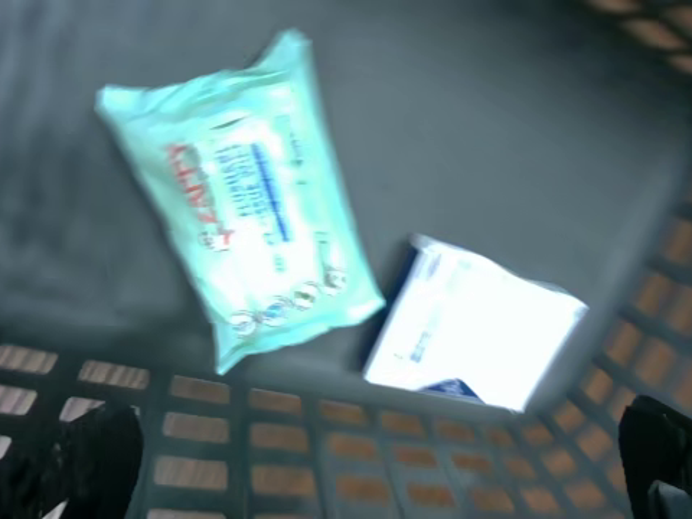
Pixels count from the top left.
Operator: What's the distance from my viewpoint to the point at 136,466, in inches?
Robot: 3.8 in
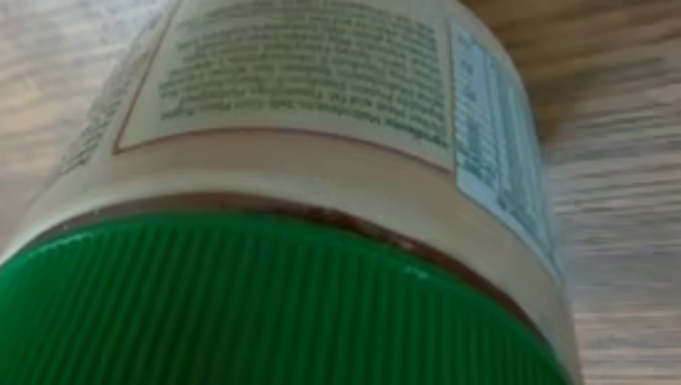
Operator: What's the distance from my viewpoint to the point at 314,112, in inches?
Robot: 3.2 in
